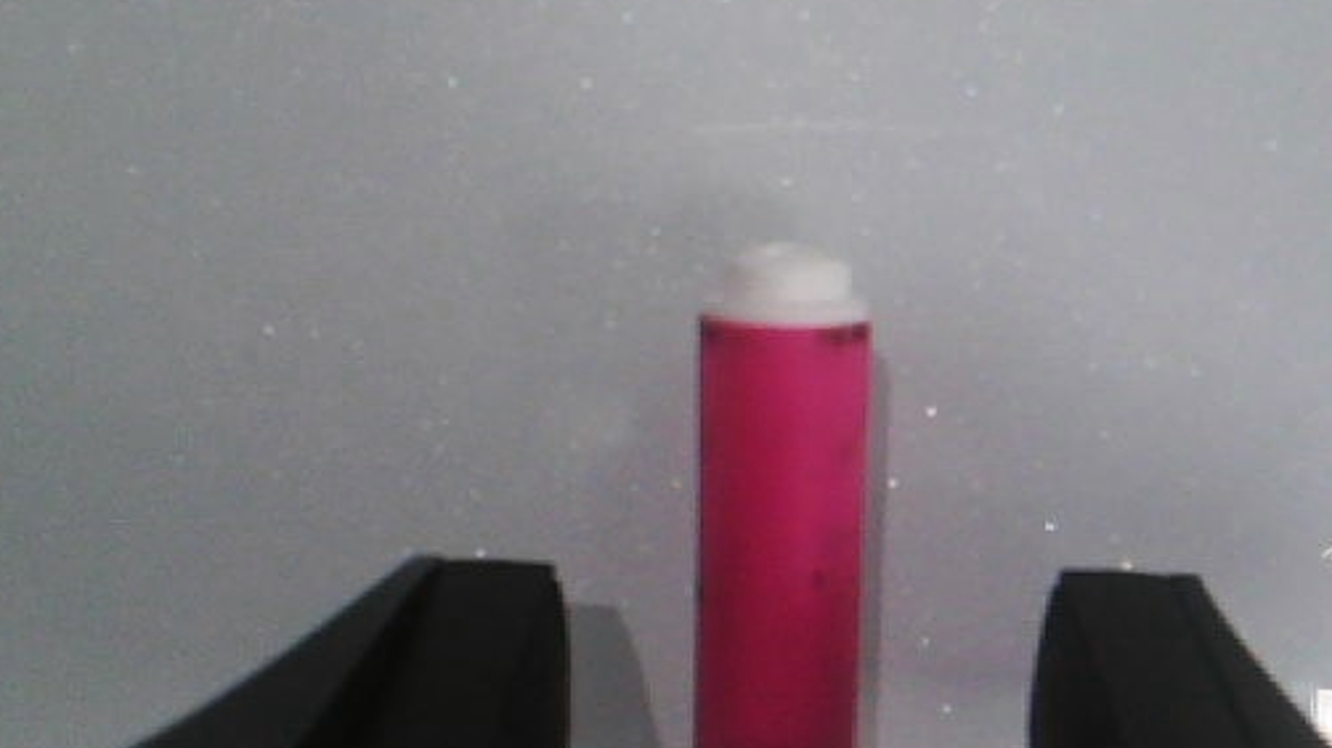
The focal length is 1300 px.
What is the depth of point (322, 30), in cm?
12.4
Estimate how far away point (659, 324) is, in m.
0.125
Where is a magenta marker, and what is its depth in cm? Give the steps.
Pixel: (789, 322)
Opposite edges: (698, 652), (858, 655)
Size in the image = sqrt((858 - 698)**2 + (655 - 652)**2) = 160 px
Real size ~ 1.4 cm
Distance = focal length * real size / size in the image = 1300 * 1.4 / 160 = 11.4 cm
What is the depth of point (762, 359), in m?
0.107
